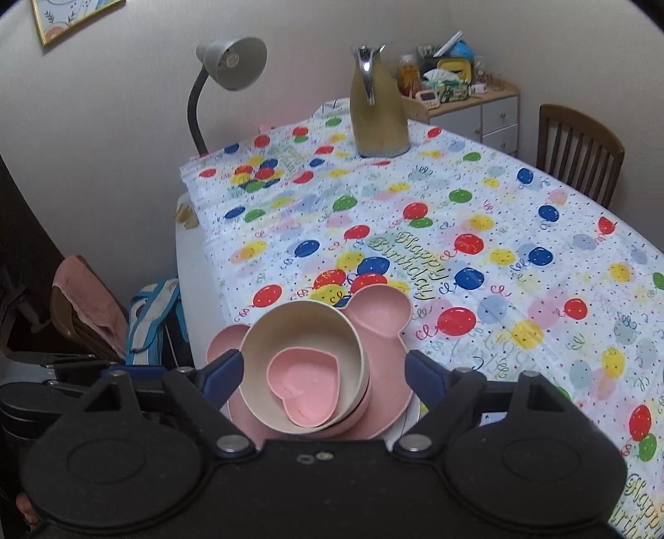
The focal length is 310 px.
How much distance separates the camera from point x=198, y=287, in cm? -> 52.7 centimetres
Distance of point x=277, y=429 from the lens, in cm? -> 22.2 centimetres
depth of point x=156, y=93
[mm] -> 720 millimetres
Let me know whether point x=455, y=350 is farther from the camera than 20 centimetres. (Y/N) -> Y
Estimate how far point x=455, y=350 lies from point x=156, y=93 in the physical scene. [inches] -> 40.3 inches
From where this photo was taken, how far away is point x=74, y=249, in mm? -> 844 millimetres
